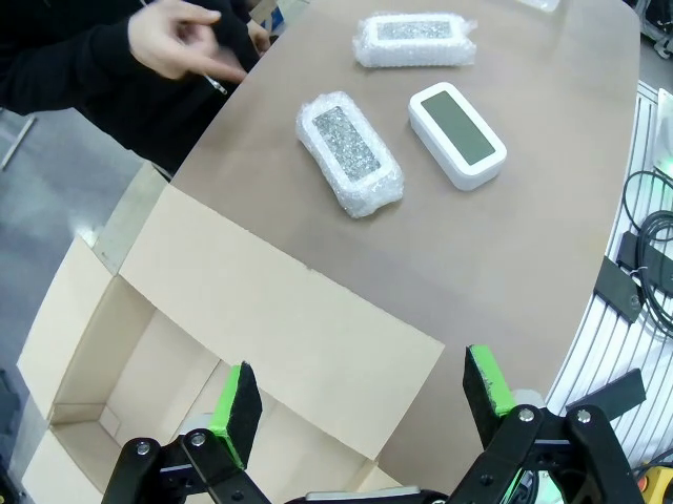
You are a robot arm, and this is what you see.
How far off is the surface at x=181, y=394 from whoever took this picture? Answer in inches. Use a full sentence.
From where the picture was taken, the surface at x=181, y=394 is about 17.8 in away.
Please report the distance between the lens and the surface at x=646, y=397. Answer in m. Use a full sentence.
Seen from the camera, the surface at x=646, y=397 lies at a depth of 0.441 m.
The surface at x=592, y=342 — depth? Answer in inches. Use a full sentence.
The z-distance from the camera to the surface at x=592, y=342 is 20.0 in.
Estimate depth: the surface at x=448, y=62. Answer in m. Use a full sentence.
From the lens, the surface at x=448, y=62 is about 0.492 m away.
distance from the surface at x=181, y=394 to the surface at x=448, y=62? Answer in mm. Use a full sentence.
The actual distance between the surface at x=181, y=394 and the surface at x=448, y=62 is close to 598 mm.
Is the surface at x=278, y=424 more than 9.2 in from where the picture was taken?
yes
